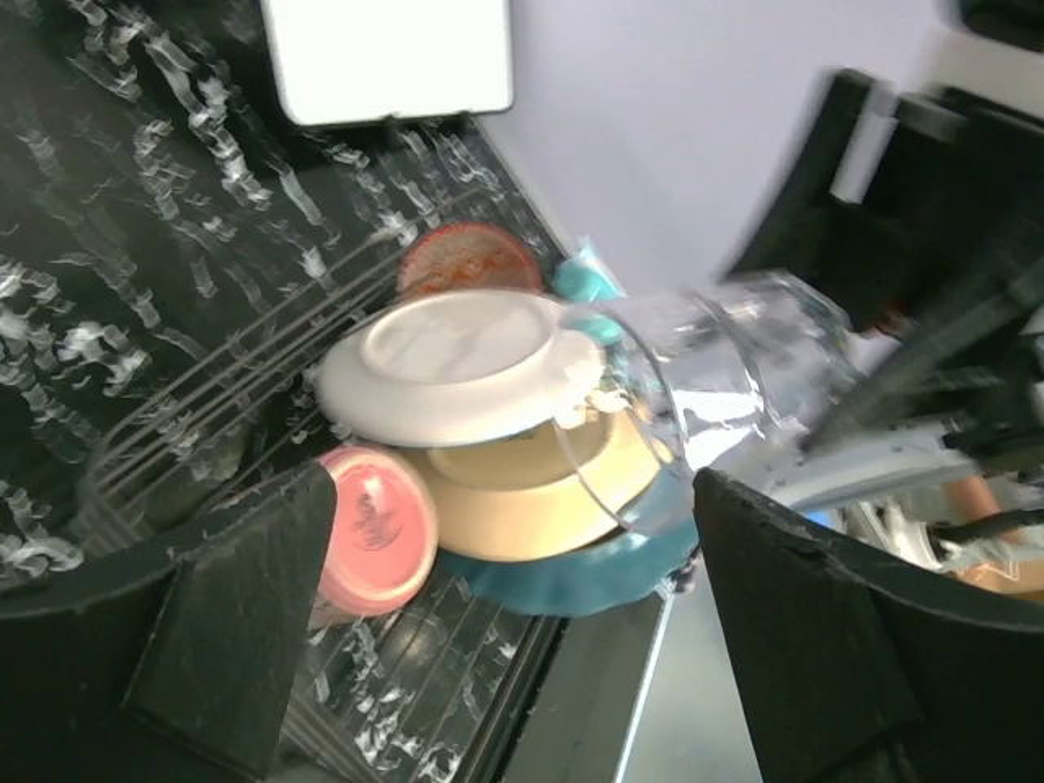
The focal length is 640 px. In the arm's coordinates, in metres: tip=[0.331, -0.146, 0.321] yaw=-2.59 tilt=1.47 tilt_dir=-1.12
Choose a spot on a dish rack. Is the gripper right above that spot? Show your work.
Dish rack: pixel (408, 697)
Where the gripper would land: (104, 651)
Offset right in the picture ≈ 0.203 m
Offset up in the picture ≈ -0.002 m
Picture right, in the arm's axes = (cos(yaw), sin(yaw)) = (cos(-2.59), sin(-2.59)) = (-0.852, -0.524)
Picture up, in the arm's axes = (-sin(yaw), cos(yaw)) = (0.524, -0.852)
Move = offset right · picture right + offset up · picture up = 0.203 · (-0.852, -0.524) + (-0.002) · (0.524, -0.852) = (-0.174, -0.105) m
Target = tip + move = (0.331, -0.146) + (-0.174, -0.105) = (0.157, -0.251) m
Length of the move = √((-0.174)² + (-0.105)²) = 0.203 m
Lined up (within 0.02 m)? 0.203 ≥ 0.02, so no
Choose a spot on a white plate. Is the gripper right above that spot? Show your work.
White plate: pixel (462, 367)
Where the gripper would land: (104, 651)
Offset right in the picture ≈ 0.123 m
Offset up in the picture ≈ 0.181 m
Picture right, in the arm's axes = (cos(yaw), sin(yaw)) = (cos(-2.59), sin(-2.59)) = (-0.852, -0.524)
Picture up, in the arm's axes = (-sin(yaw), cos(yaw)) = (0.524, -0.852)
Move = offset right · picture right + offset up · picture up = 0.123 · (-0.852, -0.524) + 0.181 · (0.524, -0.852) = (-0.010, -0.219) m
Target = tip + move = (0.331, -0.146) + (-0.010, -0.219) = (0.321, -0.365) m
Length of the move = √((-0.010)² + (-0.219)²) = 0.219 m
Lined up (within 0.02 m)? 0.219 ≥ 0.02, so no
